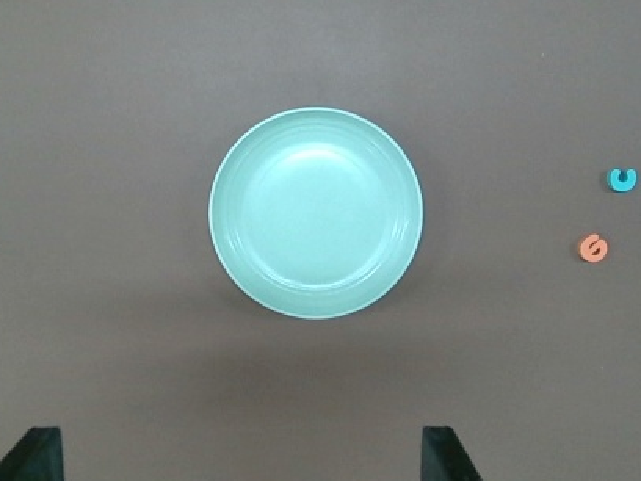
please estimate depth for the empty green plate @ (317, 212)
Answer:
The camera is 0.578m from the empty green plate @ (317, 212).
How far is the empty green plate @ (317, 212) from the spot at pixel (449, 361)?
Answer:
I get 0.198m.
What depth does the camera see the spot at pixel (449, 361) at?
Answer:
It's about 0.613m away.
Given 0.4m, is the spot at pixel (622, 466) nearer the camera than that?
Answer:
No
Along the viewing direction, how far away is the spot at pixel (190, 30)?
Answer:
I'd estimate 0.556m.
Estimate depth: the spot at pixel (384, 71).
Answer:
Around 0.570m.
